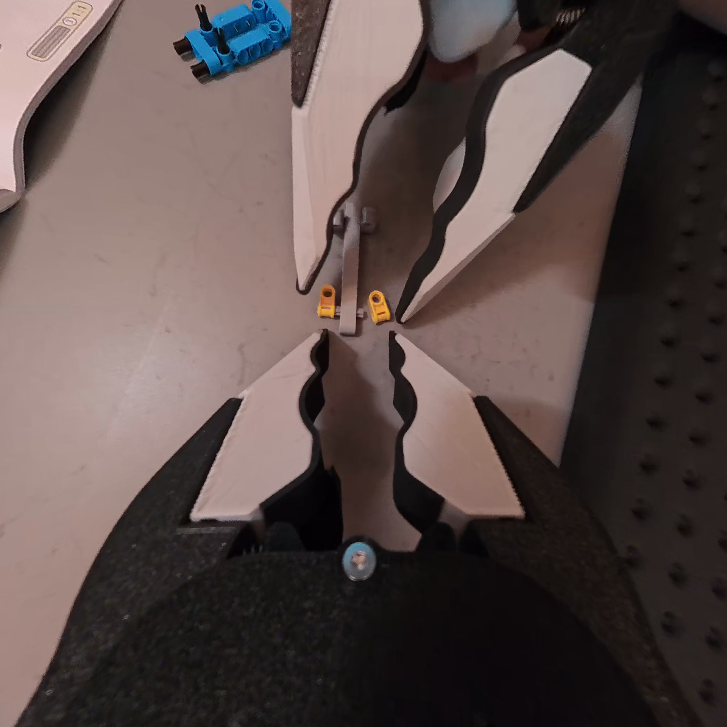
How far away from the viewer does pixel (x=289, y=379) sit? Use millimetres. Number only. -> 101
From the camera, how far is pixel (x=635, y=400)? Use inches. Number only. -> 5.9
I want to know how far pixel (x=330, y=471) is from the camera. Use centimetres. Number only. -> 14.7
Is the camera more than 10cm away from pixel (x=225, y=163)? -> Yep.
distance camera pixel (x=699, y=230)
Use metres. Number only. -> 0.167
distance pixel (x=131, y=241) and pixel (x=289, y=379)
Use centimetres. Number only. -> 12.2
